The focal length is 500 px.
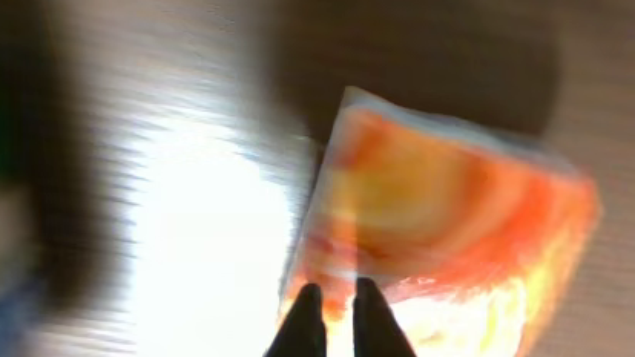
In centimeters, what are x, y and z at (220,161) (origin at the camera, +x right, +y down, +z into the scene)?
(-2.4, -0.4, 12.5)

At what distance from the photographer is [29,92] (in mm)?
120

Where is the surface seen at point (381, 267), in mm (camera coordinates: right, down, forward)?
(15, 21, 119)

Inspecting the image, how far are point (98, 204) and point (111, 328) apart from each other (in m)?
0.038

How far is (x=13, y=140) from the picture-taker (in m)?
0.125

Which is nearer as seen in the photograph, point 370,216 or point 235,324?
point 370,216

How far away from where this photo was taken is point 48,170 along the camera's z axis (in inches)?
5.01

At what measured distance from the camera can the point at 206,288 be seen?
0.138 meters

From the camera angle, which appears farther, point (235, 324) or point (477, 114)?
point (235, 324)

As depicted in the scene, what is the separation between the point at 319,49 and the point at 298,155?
27mm

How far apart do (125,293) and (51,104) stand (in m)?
0.054

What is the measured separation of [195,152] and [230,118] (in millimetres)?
13

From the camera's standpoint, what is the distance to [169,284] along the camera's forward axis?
138mm

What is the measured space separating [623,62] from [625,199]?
3.6cm

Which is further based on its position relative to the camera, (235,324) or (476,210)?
(235,324)

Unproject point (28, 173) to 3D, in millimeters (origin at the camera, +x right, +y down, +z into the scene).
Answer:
(-73, -1, 128)

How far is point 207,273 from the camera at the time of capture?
137 mm

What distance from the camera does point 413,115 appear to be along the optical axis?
4.66 inches

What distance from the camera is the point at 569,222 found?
0.414 feet

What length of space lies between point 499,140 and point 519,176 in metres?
0.011

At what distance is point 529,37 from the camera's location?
0.367 ft
